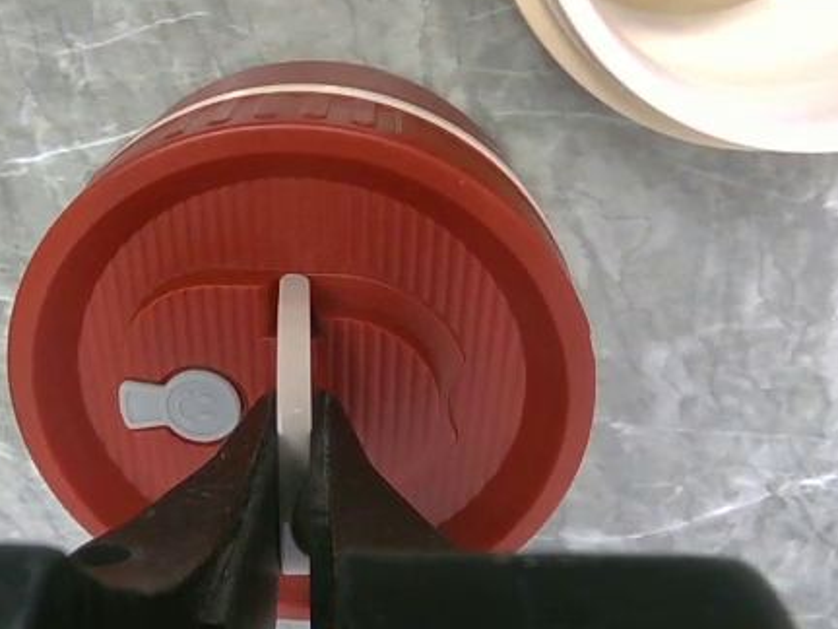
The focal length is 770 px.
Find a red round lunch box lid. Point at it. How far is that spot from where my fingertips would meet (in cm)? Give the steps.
Where the fingertips would meet: pixel (297, 410), depth ~ 14.9 cm
Red round lunch box lid: pixel (330, 173), depth ~ 13.4 cm
Forward = object depth - fingertip depth = 13.4 - 14.9 = -1.5 cm
Right of the fingertips ~ 0.6 cm
Down from the fingertips ~ -4.3 cm
Distance = sqrt(forward**2 + right**2 + down**2) = sqrt((-1.5)**2 + 0.6**2 + (-4.3)**2) = 4.6 cm
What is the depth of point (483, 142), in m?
0.16
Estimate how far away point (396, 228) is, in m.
0.14
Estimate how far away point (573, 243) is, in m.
0.20
